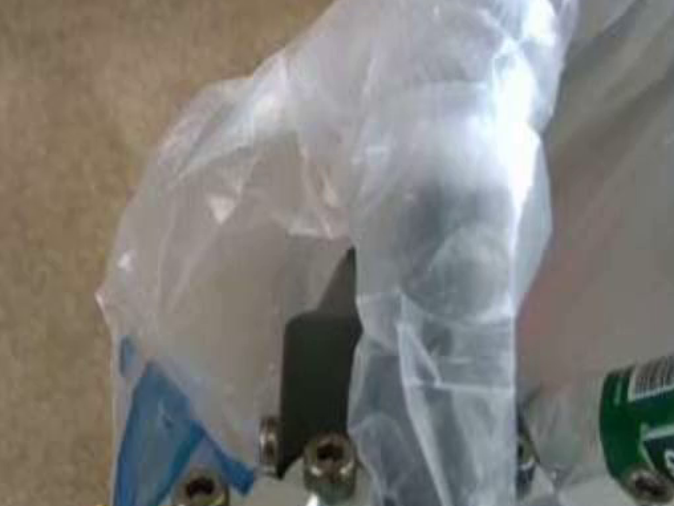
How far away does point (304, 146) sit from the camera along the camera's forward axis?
127 millimetres

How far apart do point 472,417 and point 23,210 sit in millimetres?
502

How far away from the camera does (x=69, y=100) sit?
1.869 feet

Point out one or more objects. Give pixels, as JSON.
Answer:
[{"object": "liner", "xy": [423, 223]}]

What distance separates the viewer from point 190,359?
5.66 inches

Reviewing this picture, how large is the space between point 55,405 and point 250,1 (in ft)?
1.227

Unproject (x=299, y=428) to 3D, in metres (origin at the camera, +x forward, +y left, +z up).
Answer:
(0.111, 0.006, -0.023)

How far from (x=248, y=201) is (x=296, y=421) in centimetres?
3.9

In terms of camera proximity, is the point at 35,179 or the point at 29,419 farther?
the point at 35,179

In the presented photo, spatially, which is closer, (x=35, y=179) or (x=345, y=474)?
(x=345, y=474)

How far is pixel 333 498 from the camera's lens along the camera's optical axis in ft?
0.311

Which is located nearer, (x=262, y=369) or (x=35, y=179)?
(x=262, y=369)

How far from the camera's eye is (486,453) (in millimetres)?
96

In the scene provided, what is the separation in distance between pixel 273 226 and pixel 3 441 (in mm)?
394

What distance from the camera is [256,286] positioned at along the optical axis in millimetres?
137

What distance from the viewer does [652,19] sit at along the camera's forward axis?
0.582 feet

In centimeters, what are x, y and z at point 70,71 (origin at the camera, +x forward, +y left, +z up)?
(58.3, 23.8, 12.2)

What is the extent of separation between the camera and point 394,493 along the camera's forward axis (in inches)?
3.85
